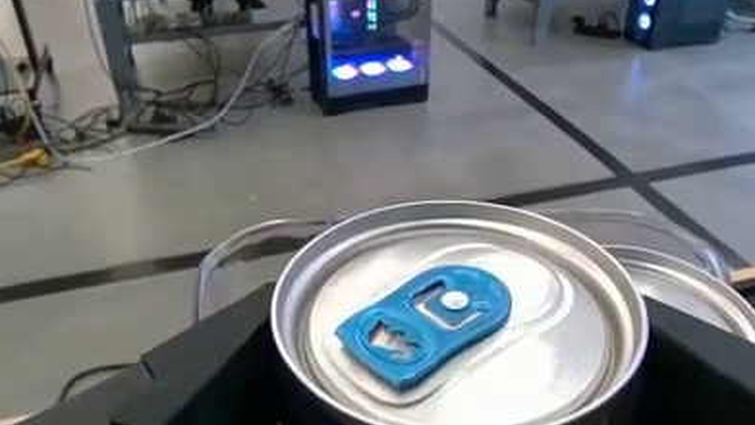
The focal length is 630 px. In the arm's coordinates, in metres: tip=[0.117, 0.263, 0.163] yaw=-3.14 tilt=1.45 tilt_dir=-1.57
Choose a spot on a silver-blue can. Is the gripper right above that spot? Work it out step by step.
Silver-blue can: pixel (456, 360)
Going straight down, the gripper lands at: (448, 315)
Gap right in the picture: about -0.001 m
Gap up in the picture: about -0.026 m
Picture right, in the arm's axes = (cos(yaw), sin(yaw)) = (cos(-3.14), sin(-3.14)) = (-1.000, -0.002)
Picture up, in the arm's axes = (-sin(yaw), cos(yaw)) = (0.002, -1.000)
Move = gap right * picture right + gap up * picture up = -0.001 * (-1.000, -0.002) + (-0.026) * (0.002, -1.000) = (0.001, 0.026) m
Target = tip + move = (0.117, 0.263) + (0.001, 0.026) = (0.118, 0.289) m
Length of the move = sqrt(0.001^2 + 0.026^2) = 0.026 m
Lined up (within 0.02 m)? 0.026 >= 0.02, so no
